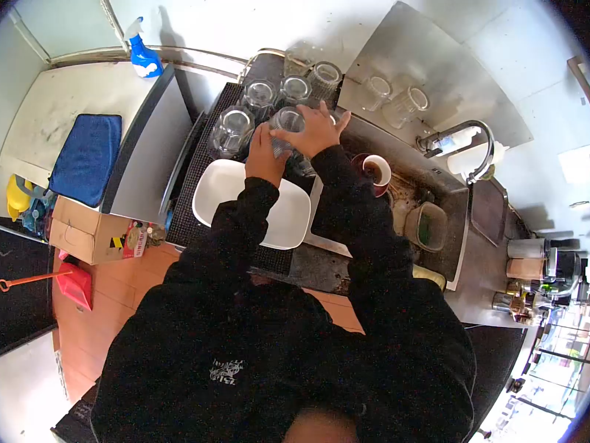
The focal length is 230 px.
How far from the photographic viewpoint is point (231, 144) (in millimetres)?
413

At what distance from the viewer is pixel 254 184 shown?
1.302 feet

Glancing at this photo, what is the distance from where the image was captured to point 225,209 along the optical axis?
38.3cm

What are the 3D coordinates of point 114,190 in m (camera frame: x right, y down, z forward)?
(-0.510, -0.094, 0.488)

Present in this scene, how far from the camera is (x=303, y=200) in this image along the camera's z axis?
49.2 centimetres

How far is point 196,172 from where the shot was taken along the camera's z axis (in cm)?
45.9

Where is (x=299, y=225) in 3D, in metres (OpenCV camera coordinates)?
(0.009, 0.009, 0.484)

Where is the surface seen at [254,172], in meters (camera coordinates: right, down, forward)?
(-0.073, -0.090, 0.401)

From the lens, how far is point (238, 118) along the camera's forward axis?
15.93 inches

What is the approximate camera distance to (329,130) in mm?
367

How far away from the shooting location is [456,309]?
0.60 metres

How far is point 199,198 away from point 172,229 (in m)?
0.10

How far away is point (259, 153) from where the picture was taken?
1.291 ft
